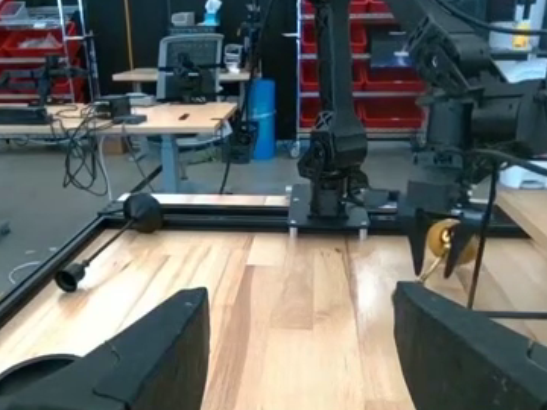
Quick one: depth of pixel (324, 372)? 46.0cm
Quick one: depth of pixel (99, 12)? 464.4cm
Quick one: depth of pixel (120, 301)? 58.2cm
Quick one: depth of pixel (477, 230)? 54.9cm
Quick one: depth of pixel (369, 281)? 62.8cm
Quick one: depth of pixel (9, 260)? 270.3cm
